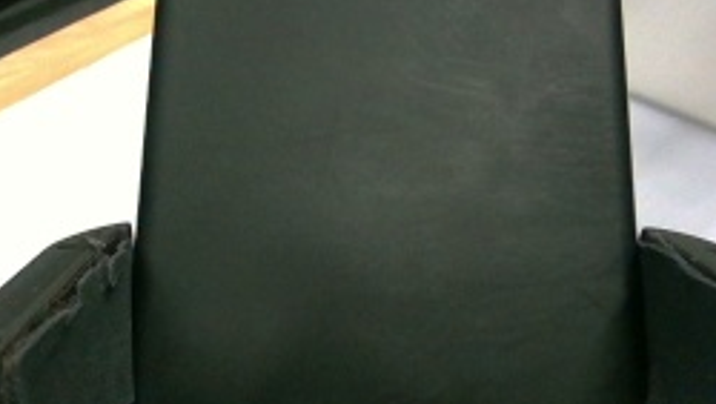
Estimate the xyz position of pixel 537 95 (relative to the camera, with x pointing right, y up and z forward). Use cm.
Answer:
(2.7, 1.6, 9.7)

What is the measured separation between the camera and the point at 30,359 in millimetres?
62

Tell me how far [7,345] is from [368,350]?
0.154 ft

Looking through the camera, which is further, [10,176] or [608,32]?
[10,176]

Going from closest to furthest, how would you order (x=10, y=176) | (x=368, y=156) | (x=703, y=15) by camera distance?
1. (x=368, y=156)
2. (x=703, y=15)
3. (x=10, y=176)

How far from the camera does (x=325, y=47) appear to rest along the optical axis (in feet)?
0.33

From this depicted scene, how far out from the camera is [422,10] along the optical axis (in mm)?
101

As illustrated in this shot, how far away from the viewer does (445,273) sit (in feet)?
0.30

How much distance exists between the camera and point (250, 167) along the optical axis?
0.310 ft

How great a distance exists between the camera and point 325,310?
0.294 ft

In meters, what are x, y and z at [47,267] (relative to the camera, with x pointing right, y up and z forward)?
(-0.040, -0.008, 0.078)

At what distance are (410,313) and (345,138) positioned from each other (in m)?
0.03

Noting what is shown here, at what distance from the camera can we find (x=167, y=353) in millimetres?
88

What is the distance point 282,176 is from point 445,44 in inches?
1.29

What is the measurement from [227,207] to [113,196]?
0.23m

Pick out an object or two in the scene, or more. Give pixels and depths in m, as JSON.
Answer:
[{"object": "case", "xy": [382, 210], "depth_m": 0.093}]

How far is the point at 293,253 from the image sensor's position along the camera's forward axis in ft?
0.30
